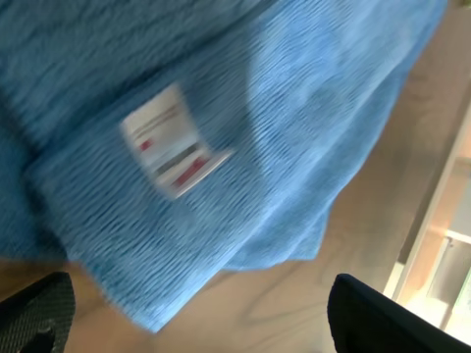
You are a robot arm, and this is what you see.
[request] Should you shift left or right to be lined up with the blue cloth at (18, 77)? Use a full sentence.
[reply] With the gripper as reference, the blue cloth at (18, 77) sits to the left.
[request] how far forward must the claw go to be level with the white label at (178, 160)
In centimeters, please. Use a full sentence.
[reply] Along where the gripper points, the separation between its tips and the white label at (178, 160) is 2.2cm.
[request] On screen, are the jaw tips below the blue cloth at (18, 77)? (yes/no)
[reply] Yes.
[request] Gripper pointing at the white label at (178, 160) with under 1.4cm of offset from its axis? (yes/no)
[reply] No
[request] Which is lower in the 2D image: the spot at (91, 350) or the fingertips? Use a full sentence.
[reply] The spot at (91, 350) is lower in the 2D image.
